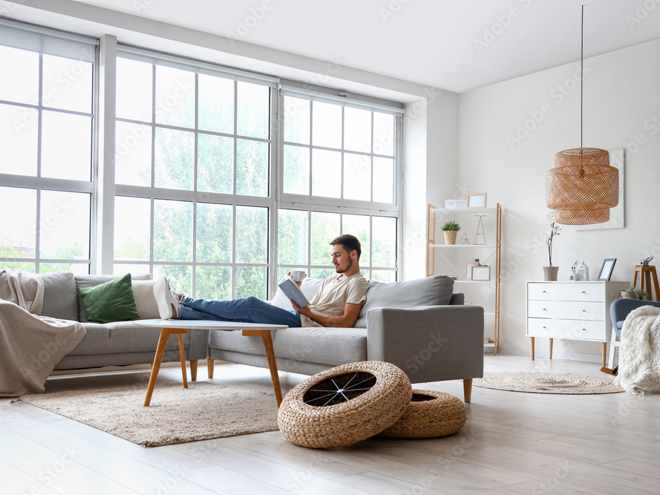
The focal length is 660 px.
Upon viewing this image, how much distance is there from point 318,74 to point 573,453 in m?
4.68

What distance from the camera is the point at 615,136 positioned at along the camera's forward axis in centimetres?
584

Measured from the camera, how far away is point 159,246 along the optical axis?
554 cm

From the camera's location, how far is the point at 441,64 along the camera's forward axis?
6344 mm

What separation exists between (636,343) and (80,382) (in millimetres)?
3522

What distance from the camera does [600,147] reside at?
19.4ft

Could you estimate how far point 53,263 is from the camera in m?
5.09

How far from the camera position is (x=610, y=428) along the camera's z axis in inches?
112

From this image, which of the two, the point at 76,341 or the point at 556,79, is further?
the point at 556,79

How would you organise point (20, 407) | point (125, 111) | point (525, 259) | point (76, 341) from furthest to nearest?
point (525, 259), point (125, 111), point (76, 341), point (20, 407)

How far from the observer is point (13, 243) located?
16.1ft

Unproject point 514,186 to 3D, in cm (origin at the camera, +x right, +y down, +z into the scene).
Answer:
(187, -62, 665)

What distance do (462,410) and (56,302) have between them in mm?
2906

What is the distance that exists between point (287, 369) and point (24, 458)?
5.40 ft

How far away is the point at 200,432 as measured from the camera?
2675 mm

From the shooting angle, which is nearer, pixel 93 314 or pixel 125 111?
pixel 93 314

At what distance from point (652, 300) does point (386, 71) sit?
3254 mm

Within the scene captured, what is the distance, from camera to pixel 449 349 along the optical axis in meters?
3.40

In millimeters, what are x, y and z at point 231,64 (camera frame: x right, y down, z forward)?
(-884, -1643, 5940)

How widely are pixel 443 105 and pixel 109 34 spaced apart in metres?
3.55

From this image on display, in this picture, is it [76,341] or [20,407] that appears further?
[76,341]

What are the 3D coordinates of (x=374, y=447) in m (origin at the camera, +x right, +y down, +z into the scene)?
(0.17, 0.76, 2.52)

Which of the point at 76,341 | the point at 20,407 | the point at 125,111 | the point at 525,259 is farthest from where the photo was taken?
the point at 525,259
